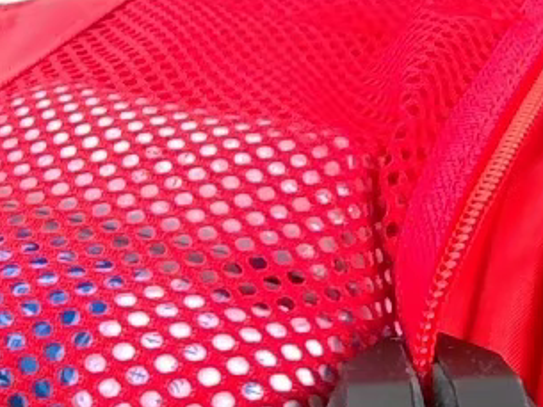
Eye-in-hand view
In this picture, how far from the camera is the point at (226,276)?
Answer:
101 mm.
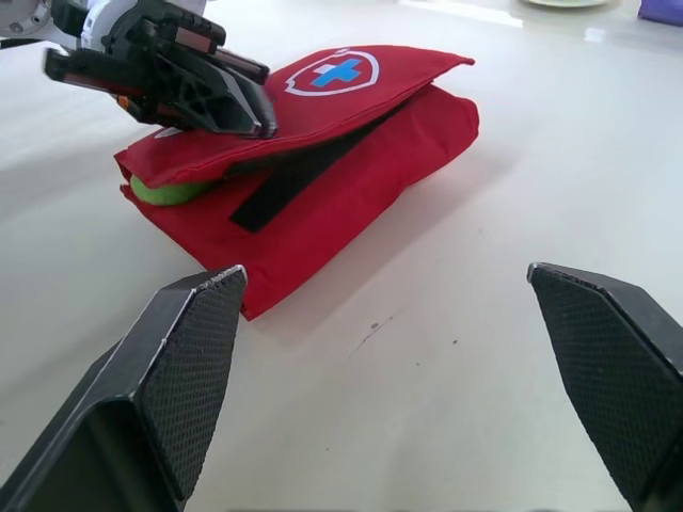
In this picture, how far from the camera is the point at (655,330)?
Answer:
65 mm.
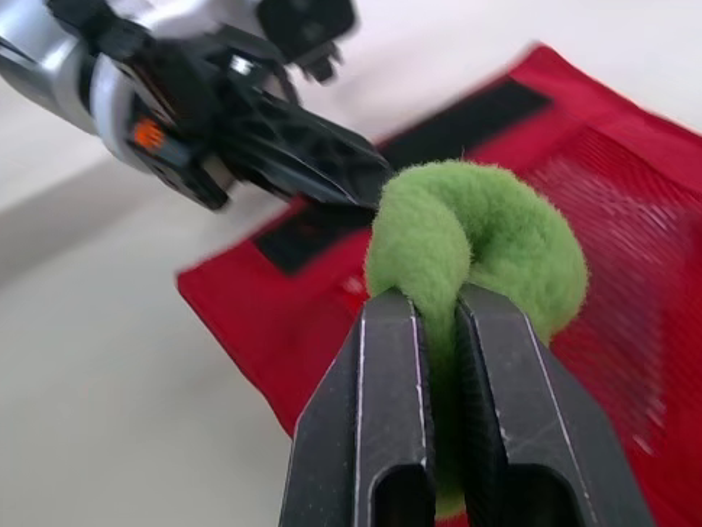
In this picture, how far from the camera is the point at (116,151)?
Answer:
212 mm.
